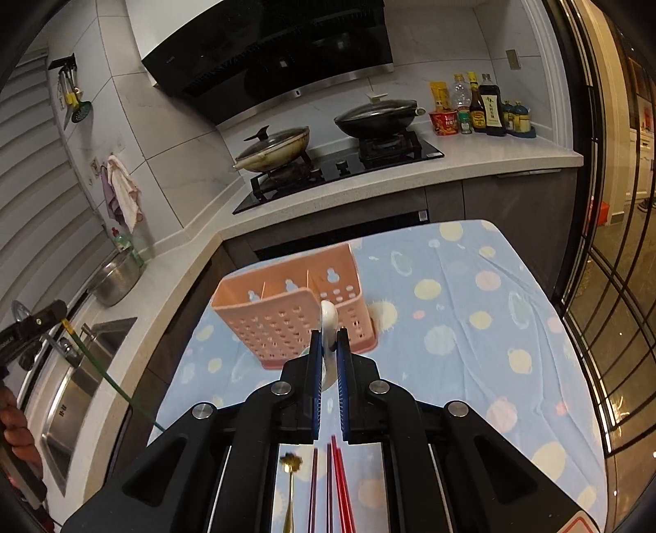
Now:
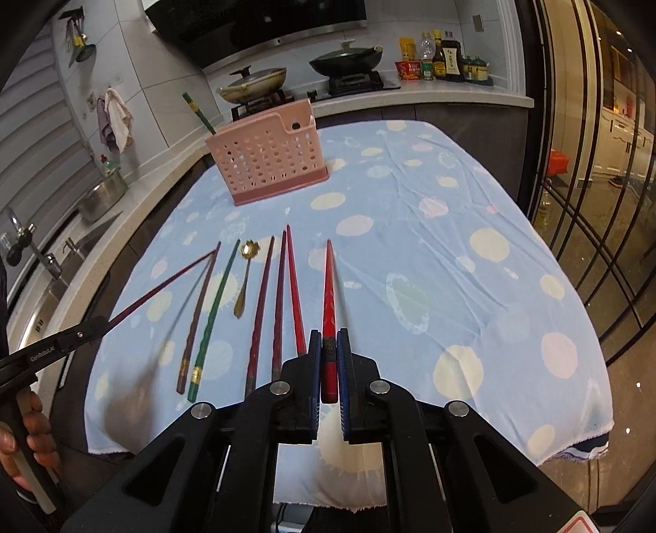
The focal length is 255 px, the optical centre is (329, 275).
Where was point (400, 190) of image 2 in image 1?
[466, 384]
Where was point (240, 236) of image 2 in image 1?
hidden
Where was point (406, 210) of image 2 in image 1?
hidden
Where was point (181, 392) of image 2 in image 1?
out of view
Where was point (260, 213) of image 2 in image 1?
hidden
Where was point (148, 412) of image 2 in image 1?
out of view
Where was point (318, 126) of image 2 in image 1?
[352, 212]
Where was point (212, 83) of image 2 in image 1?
[228, 140]
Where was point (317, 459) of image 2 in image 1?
out of view
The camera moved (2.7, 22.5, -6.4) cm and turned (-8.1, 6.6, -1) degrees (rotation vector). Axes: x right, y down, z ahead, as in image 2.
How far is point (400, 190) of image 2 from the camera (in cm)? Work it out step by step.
Same point in image 1: (466, 384)
Lens distortion: too large to triangulate
Depth ≈ 35.8 cm
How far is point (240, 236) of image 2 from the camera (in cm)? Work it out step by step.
Same point in image 1: hidden, so can't triangulate
Depth ≈ 36.9 cm
